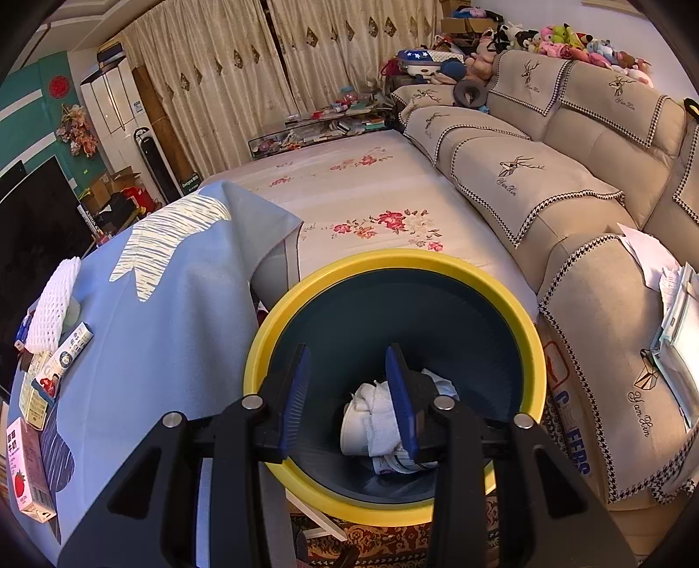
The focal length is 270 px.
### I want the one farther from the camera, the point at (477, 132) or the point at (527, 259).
the point at (477, 132)

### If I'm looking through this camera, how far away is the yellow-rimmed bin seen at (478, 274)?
approximately 22.1 cm

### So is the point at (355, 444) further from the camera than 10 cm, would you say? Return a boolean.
true

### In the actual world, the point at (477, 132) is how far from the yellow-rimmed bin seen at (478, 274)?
approximately 118.3 cm

